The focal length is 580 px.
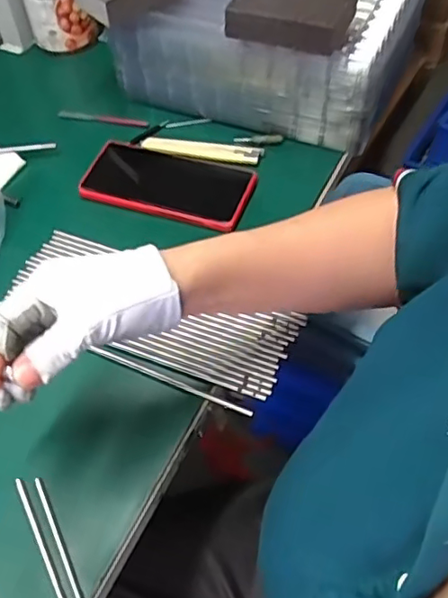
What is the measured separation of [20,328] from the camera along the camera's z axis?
0.325 metres

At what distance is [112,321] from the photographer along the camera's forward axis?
1.071 feet

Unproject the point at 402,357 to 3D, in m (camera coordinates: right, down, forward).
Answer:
(0.079, 0.029, 0.267)

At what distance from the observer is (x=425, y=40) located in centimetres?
186.0

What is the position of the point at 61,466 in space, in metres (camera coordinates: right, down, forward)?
(-0.129, 0.134, 0.435)

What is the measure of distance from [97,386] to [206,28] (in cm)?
36.1

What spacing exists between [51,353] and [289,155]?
38.8cm

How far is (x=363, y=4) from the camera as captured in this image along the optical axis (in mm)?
607

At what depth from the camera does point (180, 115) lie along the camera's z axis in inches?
26.51

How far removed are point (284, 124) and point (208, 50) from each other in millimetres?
101

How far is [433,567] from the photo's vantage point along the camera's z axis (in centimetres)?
20.5

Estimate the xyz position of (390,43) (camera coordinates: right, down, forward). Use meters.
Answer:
(0.146, -0.222, 0.573)

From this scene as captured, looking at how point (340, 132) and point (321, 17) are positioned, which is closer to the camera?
point (321, 17)

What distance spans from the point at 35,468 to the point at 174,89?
41.8 cm

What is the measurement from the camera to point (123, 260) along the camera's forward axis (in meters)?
0.348

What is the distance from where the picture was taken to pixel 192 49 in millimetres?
602

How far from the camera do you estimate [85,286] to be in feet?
1.102

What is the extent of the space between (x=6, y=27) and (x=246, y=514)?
635 mm

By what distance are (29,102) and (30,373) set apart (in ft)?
1.782
